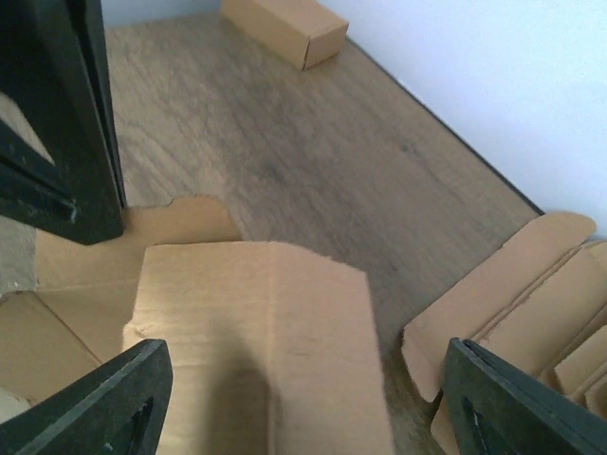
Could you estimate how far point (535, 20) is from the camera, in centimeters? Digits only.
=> 42.6
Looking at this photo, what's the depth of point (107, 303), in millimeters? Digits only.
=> 150
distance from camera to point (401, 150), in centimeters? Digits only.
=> 50.2
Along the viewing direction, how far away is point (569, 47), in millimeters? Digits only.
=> 411
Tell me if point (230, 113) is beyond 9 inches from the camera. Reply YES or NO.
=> YES
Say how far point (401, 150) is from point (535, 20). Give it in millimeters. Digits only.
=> 207
